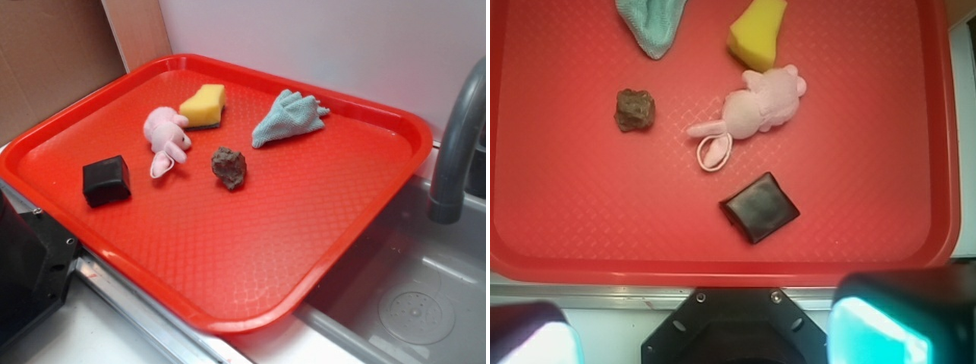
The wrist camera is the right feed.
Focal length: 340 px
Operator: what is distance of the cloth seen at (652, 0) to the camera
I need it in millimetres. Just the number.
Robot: 279
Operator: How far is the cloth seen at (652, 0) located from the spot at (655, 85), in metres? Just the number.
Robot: 0.068
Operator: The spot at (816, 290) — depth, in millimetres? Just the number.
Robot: 284
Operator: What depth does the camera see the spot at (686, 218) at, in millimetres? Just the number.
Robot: 278
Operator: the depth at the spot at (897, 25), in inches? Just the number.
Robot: 12.5
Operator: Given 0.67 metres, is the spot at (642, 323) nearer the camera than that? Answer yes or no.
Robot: yes
